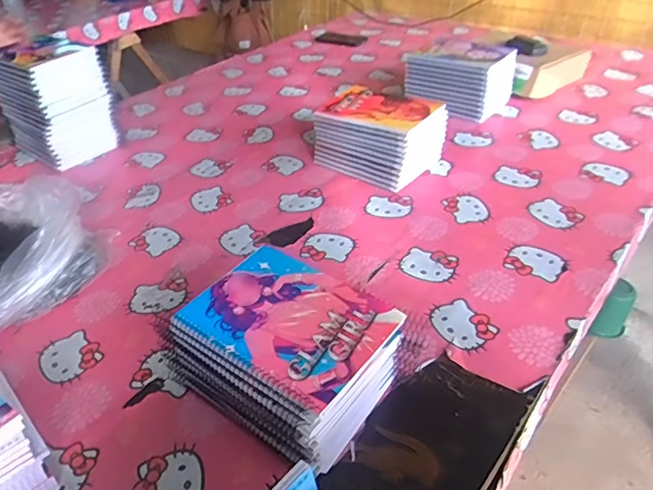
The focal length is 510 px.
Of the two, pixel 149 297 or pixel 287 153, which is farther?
pixel 287 153

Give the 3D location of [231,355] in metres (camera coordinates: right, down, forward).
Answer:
(-0.092, 0.107, 0.488)

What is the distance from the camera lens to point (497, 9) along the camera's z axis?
1.865 metres

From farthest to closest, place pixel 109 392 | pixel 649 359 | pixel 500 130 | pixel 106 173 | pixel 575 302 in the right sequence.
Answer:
pixel 649 359 → pixel 500 130 → pixel 106 173 → pixel 575 302 → pixel 109 392

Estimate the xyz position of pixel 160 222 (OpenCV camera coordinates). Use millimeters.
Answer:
(-299, -40, 899)

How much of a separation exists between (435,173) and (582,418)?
1.086 m

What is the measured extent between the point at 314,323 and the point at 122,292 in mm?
378

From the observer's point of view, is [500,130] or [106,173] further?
[500,130]

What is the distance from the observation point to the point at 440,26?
1770 mm

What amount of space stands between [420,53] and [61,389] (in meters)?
1.093

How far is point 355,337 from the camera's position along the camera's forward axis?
503 mm

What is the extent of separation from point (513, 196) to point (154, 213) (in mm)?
658

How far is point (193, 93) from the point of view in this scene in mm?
1411

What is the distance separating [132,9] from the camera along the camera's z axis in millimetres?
2414

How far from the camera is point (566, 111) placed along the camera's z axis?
4.096ft

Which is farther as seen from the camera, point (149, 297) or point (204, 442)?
point (149, 297)

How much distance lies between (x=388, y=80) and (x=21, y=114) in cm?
93.0

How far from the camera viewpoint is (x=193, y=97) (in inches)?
55.10

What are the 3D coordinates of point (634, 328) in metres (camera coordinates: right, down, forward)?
(1.155, 0.313, 2.001)

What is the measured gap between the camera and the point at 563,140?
3.797 feet

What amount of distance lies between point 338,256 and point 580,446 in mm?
1187

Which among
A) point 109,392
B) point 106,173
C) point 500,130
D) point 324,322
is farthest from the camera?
point 500,130

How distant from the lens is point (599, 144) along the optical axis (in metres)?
1.121
